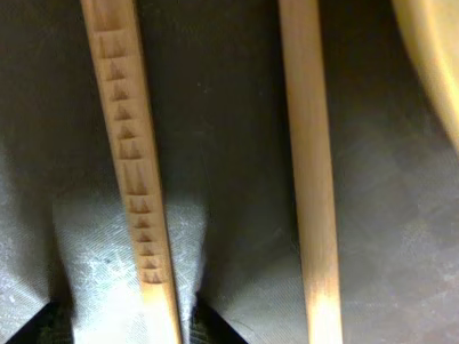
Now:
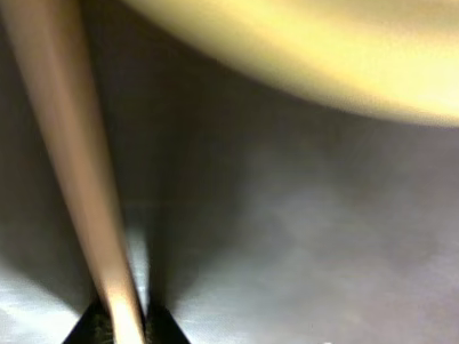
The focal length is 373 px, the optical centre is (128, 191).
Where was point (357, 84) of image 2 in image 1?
out of view
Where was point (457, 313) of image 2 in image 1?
out of view
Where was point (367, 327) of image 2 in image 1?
out of view
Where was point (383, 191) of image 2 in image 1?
out of view
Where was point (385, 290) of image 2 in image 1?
out of view
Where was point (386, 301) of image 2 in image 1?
out of view
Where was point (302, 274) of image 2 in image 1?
out of view
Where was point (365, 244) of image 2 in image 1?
out of view
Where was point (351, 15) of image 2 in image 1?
out of view
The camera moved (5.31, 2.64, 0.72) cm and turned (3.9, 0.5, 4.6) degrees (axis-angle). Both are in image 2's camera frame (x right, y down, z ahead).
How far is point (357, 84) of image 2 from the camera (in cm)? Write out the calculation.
In image 1: out of view, so can't triangulate
Estimated depth ≈ 7.1 cm
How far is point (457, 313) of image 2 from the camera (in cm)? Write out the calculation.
In image 1: out of view, so can't triangulate
Estimated depth ≈ 9.6 cm
